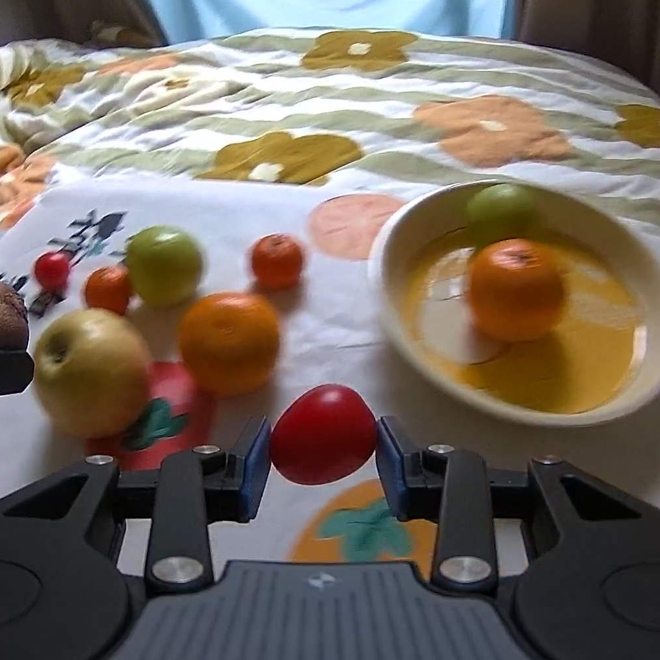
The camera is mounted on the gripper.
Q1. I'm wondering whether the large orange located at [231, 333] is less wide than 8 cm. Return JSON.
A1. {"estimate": true}

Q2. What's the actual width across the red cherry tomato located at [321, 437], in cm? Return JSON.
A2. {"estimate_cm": 3.0}

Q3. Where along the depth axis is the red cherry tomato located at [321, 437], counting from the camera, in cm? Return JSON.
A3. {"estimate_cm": 12.3}

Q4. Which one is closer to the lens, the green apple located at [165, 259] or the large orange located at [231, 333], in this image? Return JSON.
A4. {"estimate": "large orange"}

